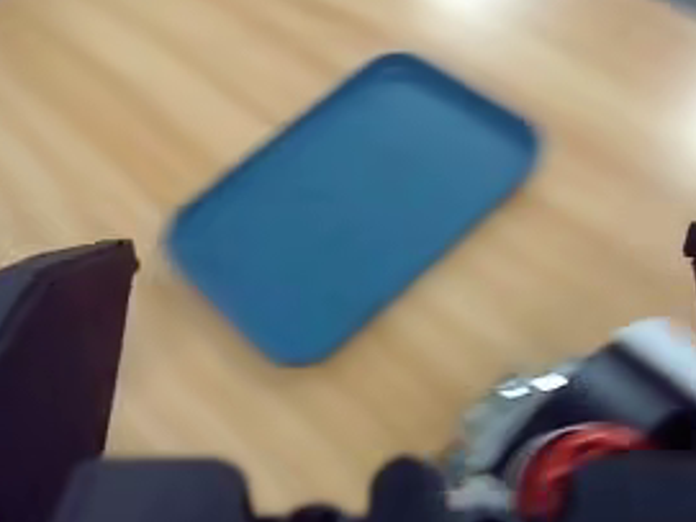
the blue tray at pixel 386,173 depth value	534 mm
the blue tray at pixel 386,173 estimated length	239 mm
